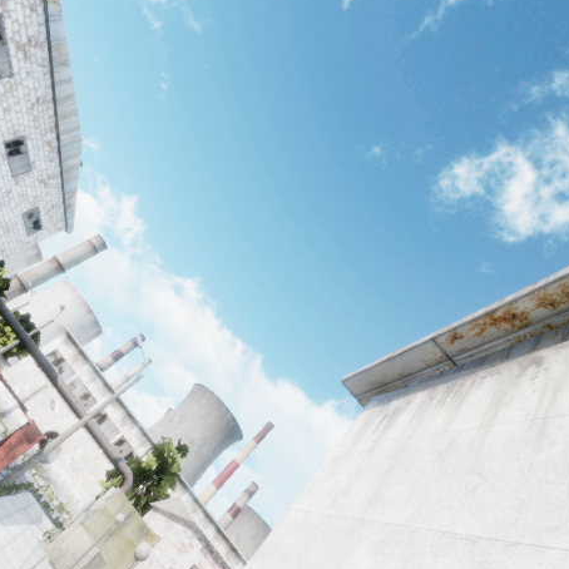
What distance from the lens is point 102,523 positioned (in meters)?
17.1

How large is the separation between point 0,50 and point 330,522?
83.1ft

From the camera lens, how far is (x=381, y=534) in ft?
15.5

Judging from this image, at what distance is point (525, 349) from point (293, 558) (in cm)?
421

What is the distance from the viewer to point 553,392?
451 cm

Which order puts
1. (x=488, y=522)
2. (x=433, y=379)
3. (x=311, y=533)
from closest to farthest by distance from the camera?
1. (x=488, y=522)
2. (x=311, y=533)
3. (x=433, y=379)

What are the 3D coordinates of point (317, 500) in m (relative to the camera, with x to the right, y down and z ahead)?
(0.50, 3.32, 6.58)

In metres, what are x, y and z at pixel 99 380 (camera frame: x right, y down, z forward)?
(-21.09, 10.61, 46.15)

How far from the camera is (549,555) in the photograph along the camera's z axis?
3.11m

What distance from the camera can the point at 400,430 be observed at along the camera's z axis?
21.1 ft

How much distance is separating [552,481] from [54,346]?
167 ft

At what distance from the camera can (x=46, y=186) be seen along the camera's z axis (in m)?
23.2

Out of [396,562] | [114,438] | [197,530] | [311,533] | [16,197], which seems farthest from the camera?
[114,438]

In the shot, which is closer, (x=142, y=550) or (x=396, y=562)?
(x=396, y=562)

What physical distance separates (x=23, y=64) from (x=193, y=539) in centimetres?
1970

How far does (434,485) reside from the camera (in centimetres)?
474

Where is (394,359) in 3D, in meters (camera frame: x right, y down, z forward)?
(2.02, 1.33, 7.63)

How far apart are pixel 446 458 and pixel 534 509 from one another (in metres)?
1.48

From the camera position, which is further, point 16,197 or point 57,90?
point 16,197

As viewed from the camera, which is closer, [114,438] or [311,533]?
[311,533]

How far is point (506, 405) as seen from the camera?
194 inches

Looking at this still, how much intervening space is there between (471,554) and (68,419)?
4844cm

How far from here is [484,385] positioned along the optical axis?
5.68 meters
